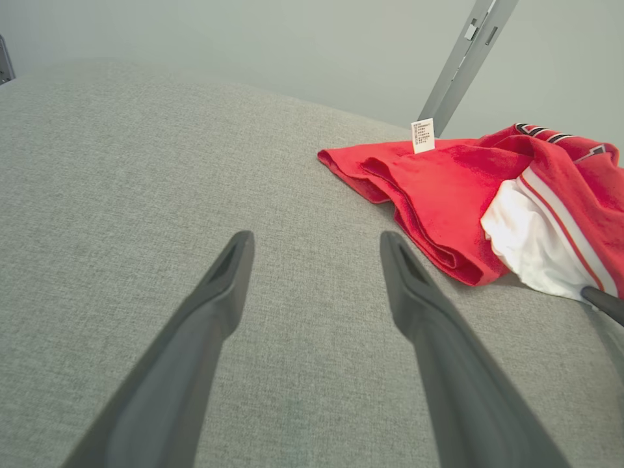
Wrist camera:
Input: Looking at this photo, what's the depth of the spot at (91, 285)?
Output: ~172 mm
Input: Need depth of the spot at (67, 80) from the camera.
Output: ~317 mm
Input: What distance separates the spot at (567, 361) from the camera?
Output: ~222 mm
Input: Tell me which of the spot at (129, 136) and the spot at (170, 374) sits nearer to the lens.
Output: the spot at (170, 374)
